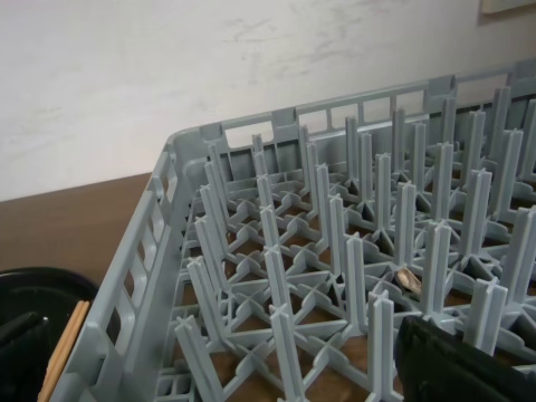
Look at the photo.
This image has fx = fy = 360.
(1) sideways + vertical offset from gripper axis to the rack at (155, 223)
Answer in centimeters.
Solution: left: 6.1, then down: 8.8
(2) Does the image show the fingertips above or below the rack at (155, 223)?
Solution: below
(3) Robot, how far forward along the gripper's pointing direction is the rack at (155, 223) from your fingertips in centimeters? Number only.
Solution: 22.3
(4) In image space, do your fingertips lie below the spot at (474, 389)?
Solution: no
